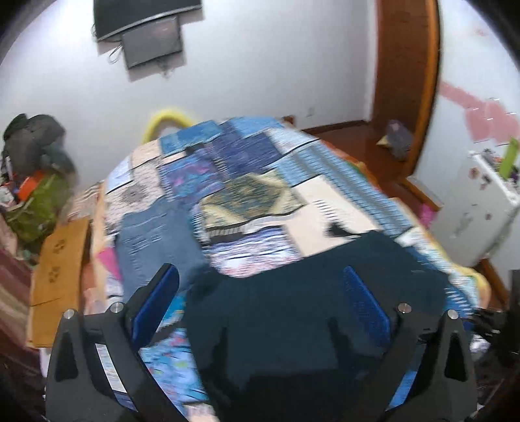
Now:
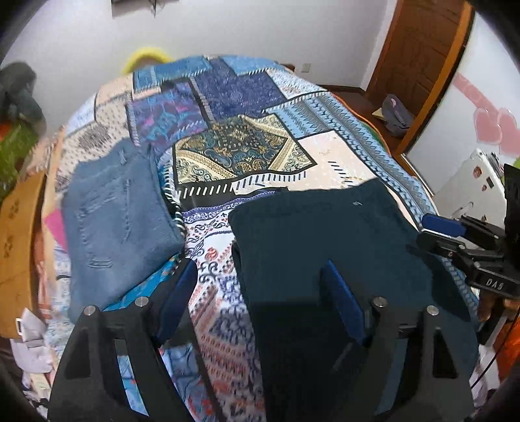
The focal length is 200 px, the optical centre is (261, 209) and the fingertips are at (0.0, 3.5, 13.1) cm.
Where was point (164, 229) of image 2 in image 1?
[197, 257]
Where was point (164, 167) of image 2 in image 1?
[194, 218]
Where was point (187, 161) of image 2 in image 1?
[210, 212]
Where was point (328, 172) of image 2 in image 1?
[314, 209]
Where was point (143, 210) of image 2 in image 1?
[181, 246]
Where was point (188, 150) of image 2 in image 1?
[210, 204]
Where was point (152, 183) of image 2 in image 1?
[186, 228]
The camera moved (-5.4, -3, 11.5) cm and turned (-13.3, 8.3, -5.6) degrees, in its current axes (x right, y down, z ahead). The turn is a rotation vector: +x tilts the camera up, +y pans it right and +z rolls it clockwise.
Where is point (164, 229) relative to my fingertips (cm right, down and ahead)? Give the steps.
In image 1: (197, 257)
Lens distortion: too large to triangulate
Depth by eye ≈ 19.9 cm
Right of the camera ≈ -10.5 cm
Down from the camera ≈ 2.2 cm
From the fingertips = (right, down, depth) − fingertips = (-10.5, 2.2, 19.9) − (0.0, 3.5, 13.1) = (-10.5, -1.3, 6.8) cm
Between the fingers? no
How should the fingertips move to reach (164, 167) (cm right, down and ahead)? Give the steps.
In image 1: (194, 218)
Lens distortion: too large to triangulate
Depth by eye ≈ 29.7 cm
Right of the camera ≈ -15.8 cm
Down from the camera ≈ -6.8 cm
From the fingertips = (right, down, depth) − fingertips = (-15.8, -6.8, 29.7) − (0.0, 3.5, 13.1) = (-15.8, -10.3, 16.6) cm
Between the fingers? no
